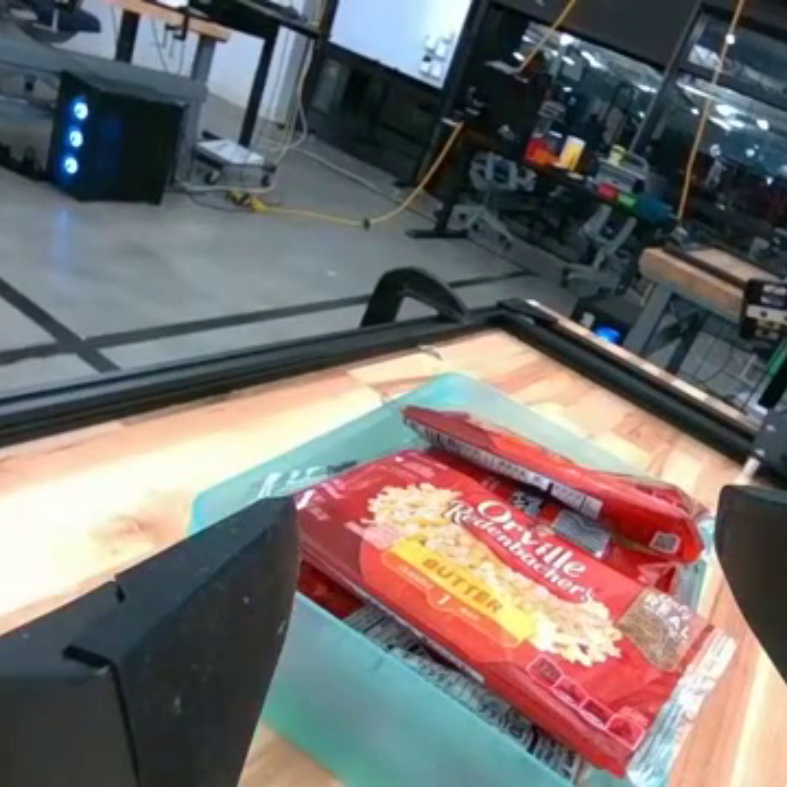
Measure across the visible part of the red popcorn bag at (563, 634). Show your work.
True span ≈ 16.3 cm
Edges: (331, 480), (689, 719)
Span in the image = √((689 - 331)² + (719 - 480)²) = 430 px
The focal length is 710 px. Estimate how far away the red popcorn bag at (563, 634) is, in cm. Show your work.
Distance from the camera = focal length · true span / span in the image = 710 · 16.3 / 430 = 26.9 cm
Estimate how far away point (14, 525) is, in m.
0.316
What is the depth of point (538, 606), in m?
0.263
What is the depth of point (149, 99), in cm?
249.8
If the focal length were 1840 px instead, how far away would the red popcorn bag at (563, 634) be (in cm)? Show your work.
Distance from the camera = focal length · true span / span in the image = 1840 · 16.3 / 430 = 69.7 cm
